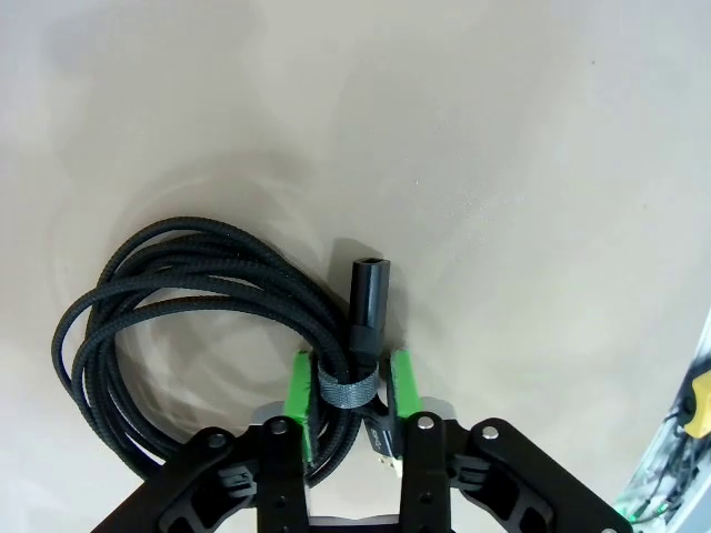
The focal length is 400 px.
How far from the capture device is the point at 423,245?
146mm

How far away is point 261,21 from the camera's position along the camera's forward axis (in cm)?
11.3

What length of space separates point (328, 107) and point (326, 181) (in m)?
0.025

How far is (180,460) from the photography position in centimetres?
8.9

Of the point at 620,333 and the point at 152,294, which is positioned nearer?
the point at 152,294

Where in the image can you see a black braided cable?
(168, 301)

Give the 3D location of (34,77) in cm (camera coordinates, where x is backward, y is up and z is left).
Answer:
(-10.8, 7.7, 12.5)

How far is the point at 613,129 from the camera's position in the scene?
0.435 ft

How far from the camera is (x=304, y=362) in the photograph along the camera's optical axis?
146mm

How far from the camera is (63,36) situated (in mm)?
104

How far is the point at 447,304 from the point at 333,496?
123 millimetres

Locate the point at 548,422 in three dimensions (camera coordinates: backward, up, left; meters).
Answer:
(-0.186, -0.079, -0.103)

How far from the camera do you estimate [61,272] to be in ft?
0.453

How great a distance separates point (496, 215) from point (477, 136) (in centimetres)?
3.1

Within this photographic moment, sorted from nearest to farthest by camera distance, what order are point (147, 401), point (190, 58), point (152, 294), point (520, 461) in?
point (520, 461), point (190, 58), point (152, 294), point (147, 401)

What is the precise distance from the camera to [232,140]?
0.127m

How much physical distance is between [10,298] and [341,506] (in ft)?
0.664

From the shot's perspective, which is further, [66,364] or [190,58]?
[66,364]
